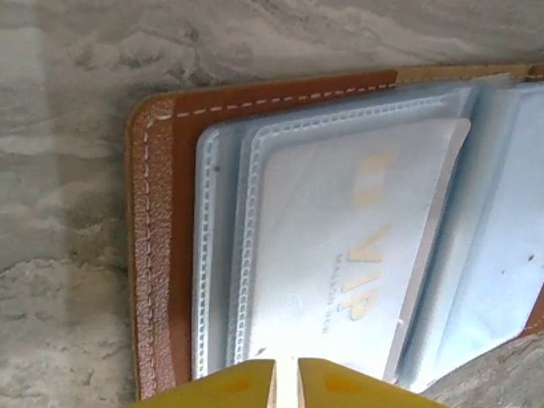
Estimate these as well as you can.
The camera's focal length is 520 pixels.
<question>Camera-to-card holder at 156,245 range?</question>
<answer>9.1 centimetres.</answer>
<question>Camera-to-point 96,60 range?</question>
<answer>7.6 centimetres.</answer>
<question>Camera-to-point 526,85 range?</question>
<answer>11.9 centimetres.</answer>
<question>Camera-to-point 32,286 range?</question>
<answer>8.8 centimetres.</answer>
